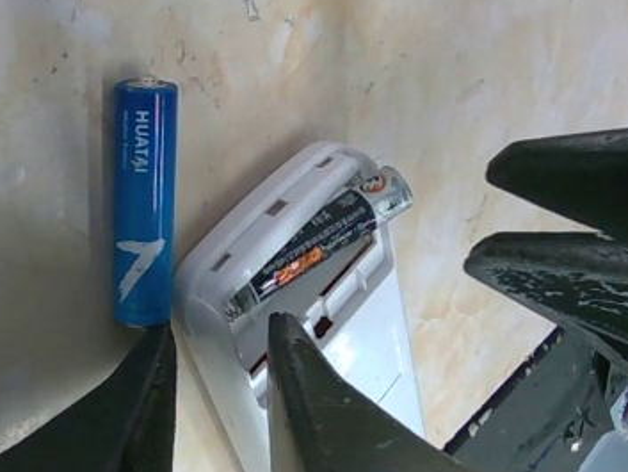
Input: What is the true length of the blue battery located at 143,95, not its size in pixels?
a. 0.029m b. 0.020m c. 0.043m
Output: c.
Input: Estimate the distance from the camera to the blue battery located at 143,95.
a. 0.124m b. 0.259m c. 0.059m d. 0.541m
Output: a.
